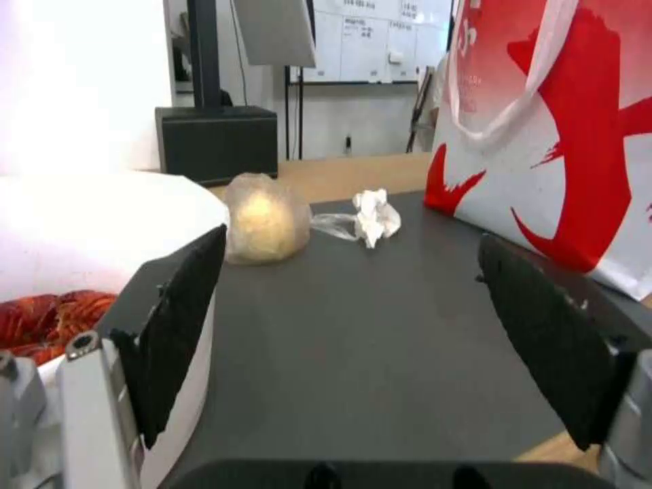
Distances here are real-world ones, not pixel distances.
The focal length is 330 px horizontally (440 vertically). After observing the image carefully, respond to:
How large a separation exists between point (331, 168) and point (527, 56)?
0.42 metres

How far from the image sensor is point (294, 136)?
2.88m

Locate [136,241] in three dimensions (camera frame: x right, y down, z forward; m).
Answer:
(-0.154, -0.002, 0.266)

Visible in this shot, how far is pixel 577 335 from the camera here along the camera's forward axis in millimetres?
80

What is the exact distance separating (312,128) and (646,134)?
2.91 meters

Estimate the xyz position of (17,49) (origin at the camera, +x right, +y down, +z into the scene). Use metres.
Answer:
(-0.513, -0.243, 0.542)

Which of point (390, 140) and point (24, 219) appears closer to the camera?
point (24, 219)

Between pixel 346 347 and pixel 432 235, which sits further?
pixel 432 235

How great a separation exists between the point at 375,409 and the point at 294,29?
5.554 ft

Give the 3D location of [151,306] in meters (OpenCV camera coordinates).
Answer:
(-0.043, 0.012, 0.081)

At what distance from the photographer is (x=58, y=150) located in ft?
1.96

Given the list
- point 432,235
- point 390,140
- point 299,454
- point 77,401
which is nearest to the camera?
point 77,401

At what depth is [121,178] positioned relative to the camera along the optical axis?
0.26 m

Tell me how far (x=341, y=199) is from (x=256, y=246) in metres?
0.23

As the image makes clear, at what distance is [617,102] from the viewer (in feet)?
0.98

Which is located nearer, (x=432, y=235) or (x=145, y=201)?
(x=145, y=201)

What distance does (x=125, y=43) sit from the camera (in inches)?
23.41

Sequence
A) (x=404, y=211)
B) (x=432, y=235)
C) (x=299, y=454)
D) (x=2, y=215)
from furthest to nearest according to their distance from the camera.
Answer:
(x=404, y=211), (x=432, y=235), (x=2, y=215), (x=299, y=454)

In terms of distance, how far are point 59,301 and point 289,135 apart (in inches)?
105.39

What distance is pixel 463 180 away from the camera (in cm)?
46.0

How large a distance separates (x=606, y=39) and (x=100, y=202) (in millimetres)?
448

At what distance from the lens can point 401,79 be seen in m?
3.06

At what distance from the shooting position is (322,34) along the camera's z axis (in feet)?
8.85
